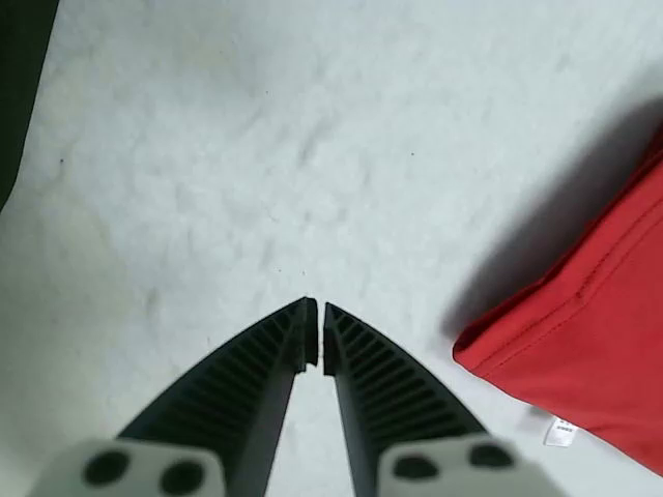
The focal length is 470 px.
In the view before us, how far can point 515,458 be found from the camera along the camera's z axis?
0.246 feet

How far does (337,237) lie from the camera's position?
7.87 inches

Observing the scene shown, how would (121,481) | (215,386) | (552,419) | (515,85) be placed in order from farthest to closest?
1. (552,419)
2. (515,85)
3. (215,386)
4. (121,481)

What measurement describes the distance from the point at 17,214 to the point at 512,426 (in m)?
0.248

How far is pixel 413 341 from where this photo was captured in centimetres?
21.9

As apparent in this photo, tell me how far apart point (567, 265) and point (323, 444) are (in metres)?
0.148

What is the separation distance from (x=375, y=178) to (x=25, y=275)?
0.159m

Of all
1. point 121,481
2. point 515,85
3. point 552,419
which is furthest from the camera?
point 552,419

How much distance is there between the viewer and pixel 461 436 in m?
0.084

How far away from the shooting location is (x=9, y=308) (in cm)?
21.2

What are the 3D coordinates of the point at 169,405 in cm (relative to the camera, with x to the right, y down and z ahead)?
(-3.3, 3.0, 9.1)

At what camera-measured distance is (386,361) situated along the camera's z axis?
0.108 meters

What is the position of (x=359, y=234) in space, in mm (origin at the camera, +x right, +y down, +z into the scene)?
(8, -6, 200)

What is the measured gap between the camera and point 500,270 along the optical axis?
206mm

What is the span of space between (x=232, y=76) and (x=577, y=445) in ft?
0.793

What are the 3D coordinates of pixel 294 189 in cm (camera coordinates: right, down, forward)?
(-2.0, -2.4, 19.2)

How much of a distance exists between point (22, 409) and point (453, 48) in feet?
0.852

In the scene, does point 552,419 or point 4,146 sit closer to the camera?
point 4,146

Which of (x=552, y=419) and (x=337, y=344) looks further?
(x=552, y=419)

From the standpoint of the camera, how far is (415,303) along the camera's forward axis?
0.212 m

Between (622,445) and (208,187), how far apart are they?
226 mm

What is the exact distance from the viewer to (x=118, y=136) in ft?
0.605

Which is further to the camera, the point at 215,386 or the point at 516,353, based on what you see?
the point at 516,353
